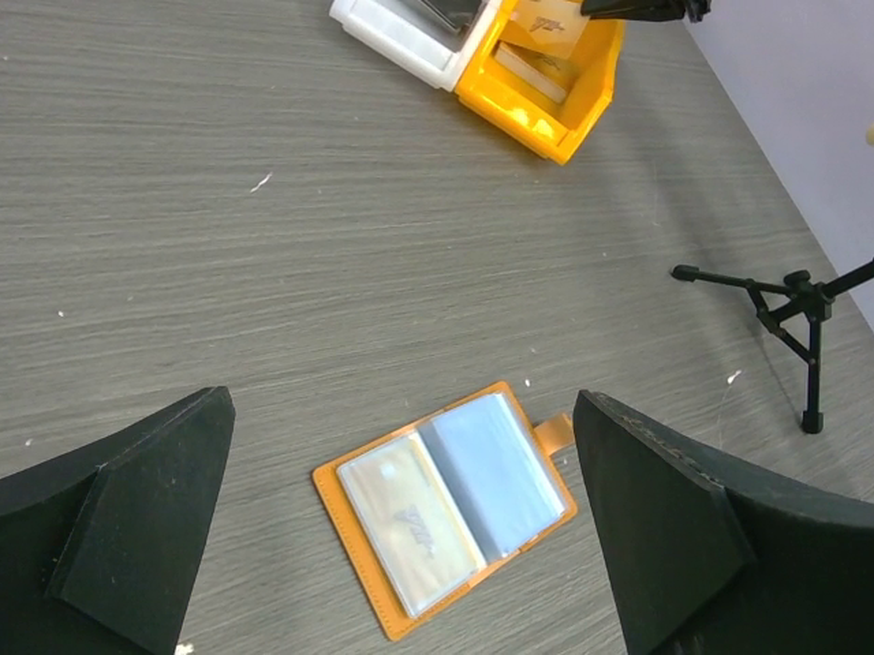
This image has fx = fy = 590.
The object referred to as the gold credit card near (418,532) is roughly 93 mm long.
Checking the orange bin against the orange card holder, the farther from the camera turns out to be the orange bin.
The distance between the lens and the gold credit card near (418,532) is 347 mm.
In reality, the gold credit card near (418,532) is 56 mm wide.
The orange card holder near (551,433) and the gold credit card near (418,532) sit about 130 mm from each other.
